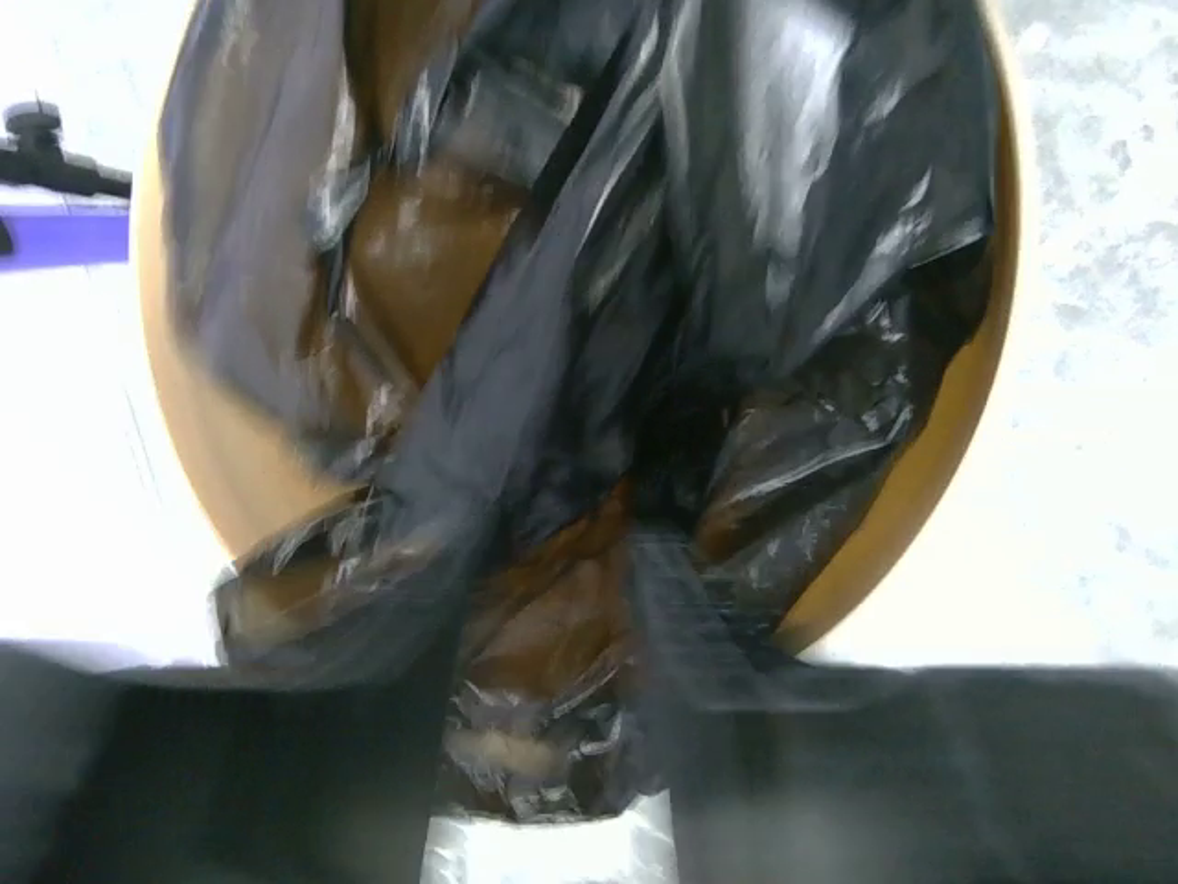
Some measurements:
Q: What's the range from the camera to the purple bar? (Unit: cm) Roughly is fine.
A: The depth of the purple bar is 37 cm.
